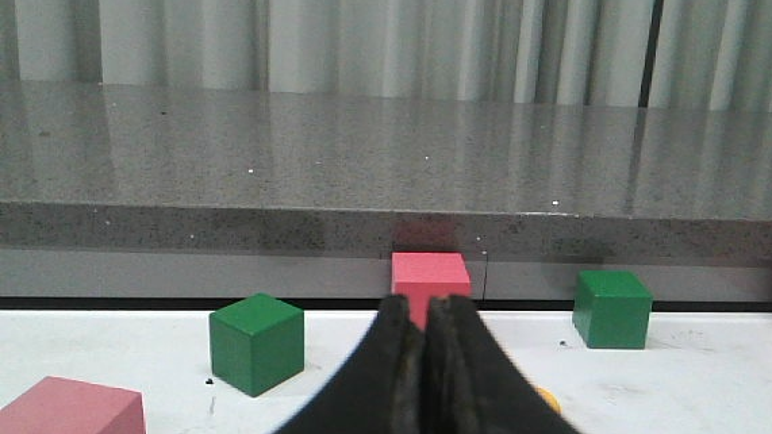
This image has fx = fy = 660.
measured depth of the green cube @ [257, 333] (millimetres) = 452
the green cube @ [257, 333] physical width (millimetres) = 65
